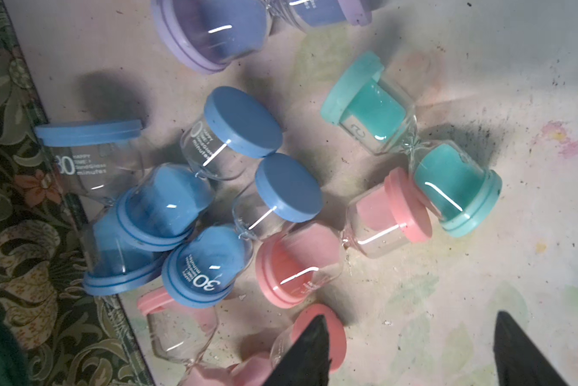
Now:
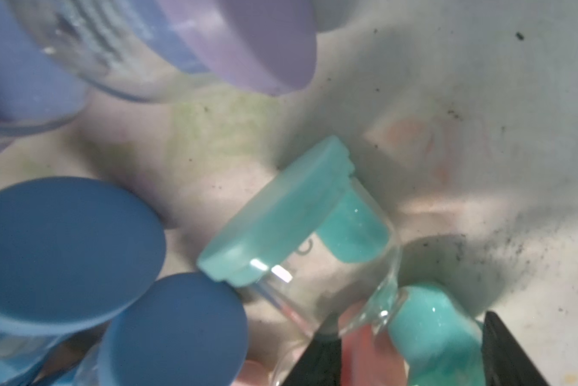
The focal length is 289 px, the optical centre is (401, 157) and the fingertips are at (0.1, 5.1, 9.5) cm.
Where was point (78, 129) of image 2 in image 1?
[244, 71]
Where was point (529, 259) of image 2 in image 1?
[494, 141]
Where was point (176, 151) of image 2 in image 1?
[293, 80]
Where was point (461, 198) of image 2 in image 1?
[449, 100]
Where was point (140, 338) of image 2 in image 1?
[273, 170]
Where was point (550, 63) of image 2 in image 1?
[486, 17]
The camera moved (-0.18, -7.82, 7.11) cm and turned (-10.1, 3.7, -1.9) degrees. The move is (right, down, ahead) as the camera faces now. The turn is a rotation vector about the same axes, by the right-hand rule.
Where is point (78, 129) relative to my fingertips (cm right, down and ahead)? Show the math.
Match in image 1: (244, 71)
Lens distortion: small
With the camera's turn undone = (244, 71) rotated by (10.1, -3.7, 1.9) degrees = (210, 1)
Parallax in x = 210 - 78 = 132 px
Pixels from centre = 210 - 401 = -191 px
Depth = (focal length * move right - pixels from centre * move ahead) / parallax = (289 * (-0.18) - (-191) * 7.11) / 132 = (-52.02 - (-1358.01)) / 132 = 1305.99 / 132 = 9.9 cm
Right of the camera = (x - centre x) * depth / focal length = (78 - 401) * 9.9 / 289 = -11.1 cm
Down from the camera = (y - centre y) * depth / focal length = (129 - 157) * 9.9 / 289 = -1.0 cm
From the fingertips = (right, down, depth) - fingertips = (-11.1, -1.0, 9.9) - (0.1, 5.1, 9.5) = (-11.2, -6.1, 0.4) cm
Between the fingers? no
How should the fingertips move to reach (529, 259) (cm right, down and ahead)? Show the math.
Match in image 1: (494, 141)
Lens distortion: small
With the camera's turn undone = (494, 141) rotated by (10.1, -3.7, 1.9) degrees = (477, 92)
Parallax in y = 92 - 259 = -167 px
Pixels from centre = 92 - 157 = -65 px
Depth = (focal length * move down - pixels from centre * move ahead) / parallax = (289 * (-7.82) - (-65) * 7.11) / (-167) = (-2259.98 - (-462.15)) / (-167) = -1797.83 / (-167) = 10.8 cm
Right of the camera ≈ 4.8 cm
Down from the camera ≈ 3.6 cm
From the fingertips = (right, down, depth) - fingertips = (4.8, 3.6, 10.8) - (0.1, 5.1, 9.5) = (4.7, -1.5, 1.3) cm
Between the fingers? no
